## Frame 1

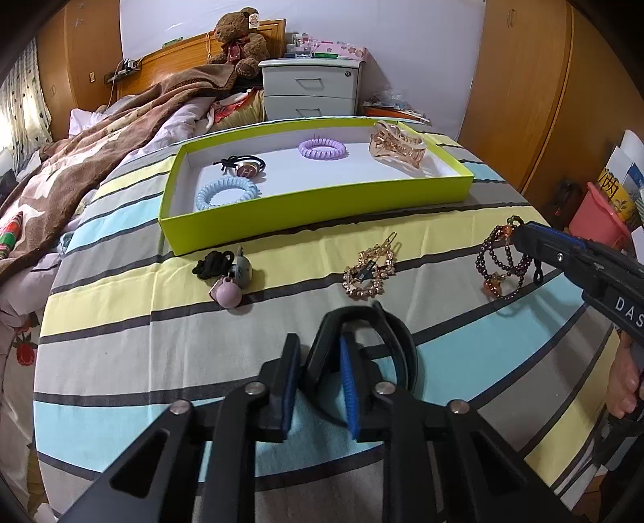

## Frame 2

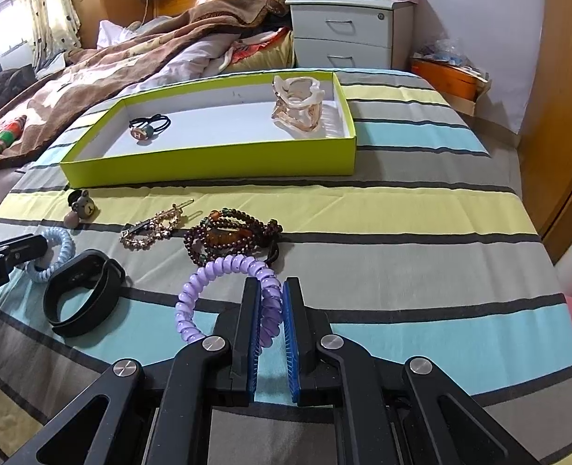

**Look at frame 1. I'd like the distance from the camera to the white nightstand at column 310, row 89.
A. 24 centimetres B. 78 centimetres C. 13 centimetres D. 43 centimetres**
B

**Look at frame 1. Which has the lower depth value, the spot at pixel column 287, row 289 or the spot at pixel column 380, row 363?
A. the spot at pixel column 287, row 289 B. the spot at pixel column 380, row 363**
B

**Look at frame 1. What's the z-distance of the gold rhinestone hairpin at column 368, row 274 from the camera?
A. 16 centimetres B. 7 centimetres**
A

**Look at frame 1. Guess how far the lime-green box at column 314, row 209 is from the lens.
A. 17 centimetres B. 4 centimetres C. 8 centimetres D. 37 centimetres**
A

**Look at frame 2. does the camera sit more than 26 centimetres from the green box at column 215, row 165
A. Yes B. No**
B

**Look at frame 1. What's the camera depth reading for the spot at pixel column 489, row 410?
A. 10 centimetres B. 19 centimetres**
A

